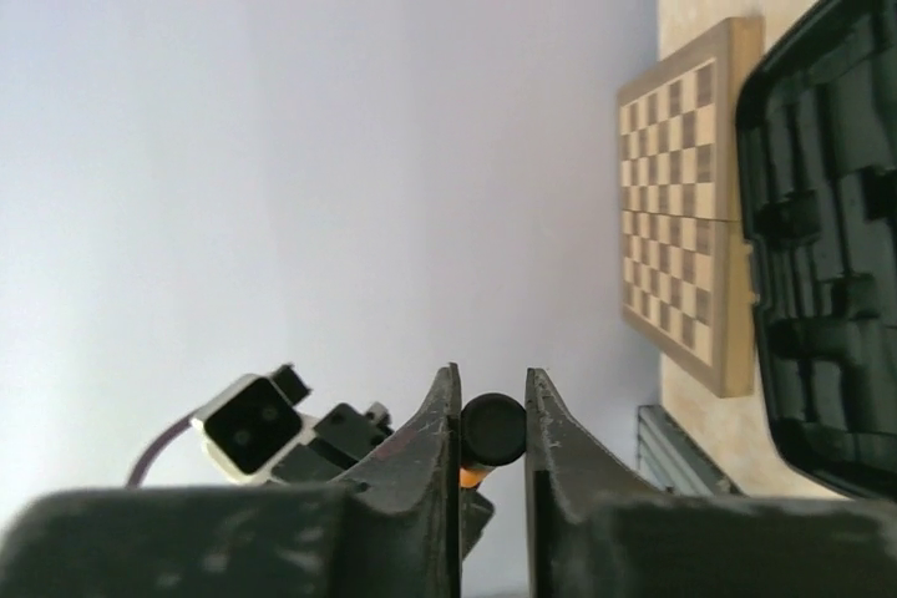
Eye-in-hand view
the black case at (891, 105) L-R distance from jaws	7.3 inches to the right
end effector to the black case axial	6.2 inches
